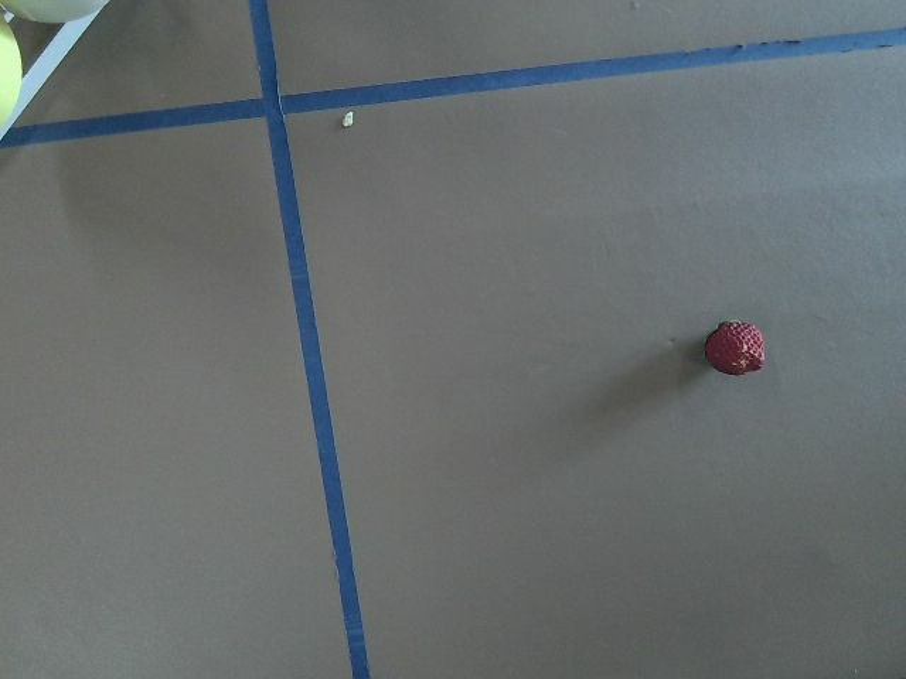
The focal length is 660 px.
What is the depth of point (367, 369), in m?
0.37
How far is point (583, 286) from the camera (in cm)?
37.7
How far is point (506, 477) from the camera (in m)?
0.38
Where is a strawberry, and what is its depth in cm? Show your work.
Pixel: (734, 347)
Endpoints: (735, 321), (735, 374)
Size in pixels = 374 - 321 = 53 px
Physical size ≈ 2.9 cm
Depth = focal length * physical size / size in pixels = 660 * 2.9 / 53 = 36.1 cm
